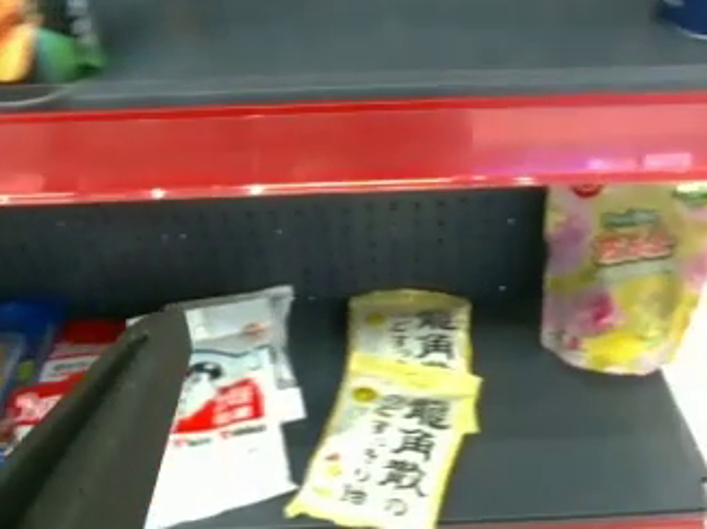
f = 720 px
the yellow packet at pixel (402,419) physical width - 0.124 metres
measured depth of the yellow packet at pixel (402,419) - 0.685 metres
